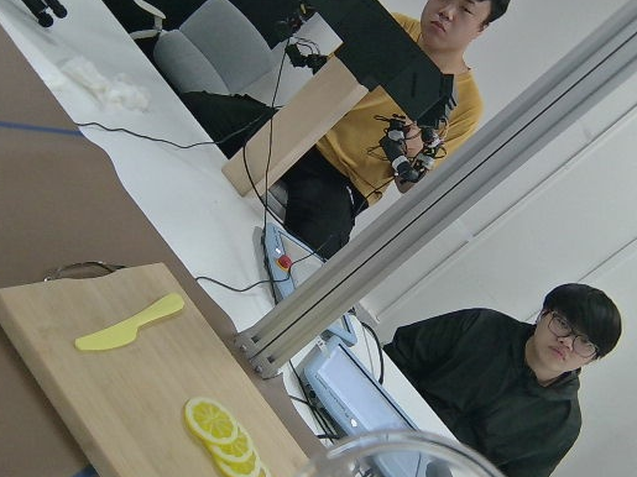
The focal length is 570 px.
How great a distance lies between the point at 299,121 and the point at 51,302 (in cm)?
91.1

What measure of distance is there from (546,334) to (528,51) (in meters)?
1.39

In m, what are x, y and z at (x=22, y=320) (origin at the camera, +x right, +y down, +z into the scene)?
(-0.249, 0.069, 0.495)

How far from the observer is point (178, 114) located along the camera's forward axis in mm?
1463

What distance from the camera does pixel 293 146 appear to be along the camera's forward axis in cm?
136.6

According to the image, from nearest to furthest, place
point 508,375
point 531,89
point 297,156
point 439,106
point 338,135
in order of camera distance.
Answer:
point 531,89 → point 439,106 → point 297,156 → point 508,375 → point 338,135

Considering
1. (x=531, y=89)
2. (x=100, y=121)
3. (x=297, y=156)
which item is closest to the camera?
(x=531, y=89)

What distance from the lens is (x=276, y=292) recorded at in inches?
45.45

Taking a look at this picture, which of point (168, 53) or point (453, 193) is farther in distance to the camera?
point (168, 53)

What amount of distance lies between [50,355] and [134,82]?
1.03m

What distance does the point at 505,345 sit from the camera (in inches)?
62.82

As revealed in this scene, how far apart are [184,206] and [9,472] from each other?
764 mm

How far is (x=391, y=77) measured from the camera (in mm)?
1269

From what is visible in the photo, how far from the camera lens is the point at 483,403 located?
5.199 feet

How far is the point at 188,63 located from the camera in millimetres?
2445

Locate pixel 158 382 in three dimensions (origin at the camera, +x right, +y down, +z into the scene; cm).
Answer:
(-15.5, 14.0, 56.7)

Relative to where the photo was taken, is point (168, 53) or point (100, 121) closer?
point (100, 121)

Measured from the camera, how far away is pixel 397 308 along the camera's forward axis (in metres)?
2.66

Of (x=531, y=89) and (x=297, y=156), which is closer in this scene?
(x=531, y=89)

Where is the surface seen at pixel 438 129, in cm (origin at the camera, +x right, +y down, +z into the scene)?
(27.9, -25.4, 131.4)

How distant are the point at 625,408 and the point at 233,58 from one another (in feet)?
7.42

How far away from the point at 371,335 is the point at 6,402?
1031 millimetres

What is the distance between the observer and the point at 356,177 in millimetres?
1774
